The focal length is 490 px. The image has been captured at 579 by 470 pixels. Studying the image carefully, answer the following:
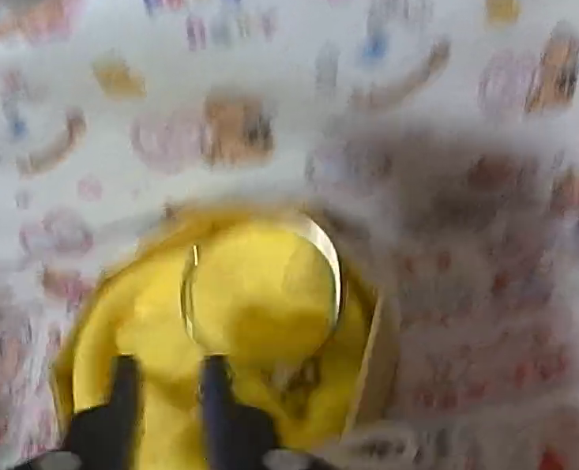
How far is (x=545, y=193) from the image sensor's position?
0.205 meters

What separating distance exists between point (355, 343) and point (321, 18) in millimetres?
106

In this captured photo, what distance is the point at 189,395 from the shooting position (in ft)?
0.543

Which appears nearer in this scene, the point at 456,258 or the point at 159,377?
the point at 159,377

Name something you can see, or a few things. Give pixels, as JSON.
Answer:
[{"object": "bangle", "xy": [254, 276]}]

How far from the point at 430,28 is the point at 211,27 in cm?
6.8

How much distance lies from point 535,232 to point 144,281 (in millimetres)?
172

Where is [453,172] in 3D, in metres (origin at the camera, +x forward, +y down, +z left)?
(0.190, -0.025, -0.068)

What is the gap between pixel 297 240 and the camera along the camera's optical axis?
17.8 cm

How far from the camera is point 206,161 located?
7.21 inches

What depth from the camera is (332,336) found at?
168 mm

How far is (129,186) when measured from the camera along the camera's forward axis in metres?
0.186

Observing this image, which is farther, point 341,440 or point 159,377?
point 159,377

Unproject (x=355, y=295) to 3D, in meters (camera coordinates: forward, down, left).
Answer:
(0.164, 0.020, -0.023)

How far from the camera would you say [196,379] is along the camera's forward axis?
173 mm

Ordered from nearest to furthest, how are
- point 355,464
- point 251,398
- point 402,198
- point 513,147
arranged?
1. point 355,464
2. point 251,398
3. point 513,147
4. point 402,198

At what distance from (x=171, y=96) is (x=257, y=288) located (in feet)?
0.260

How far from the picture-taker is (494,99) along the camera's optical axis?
0.163m
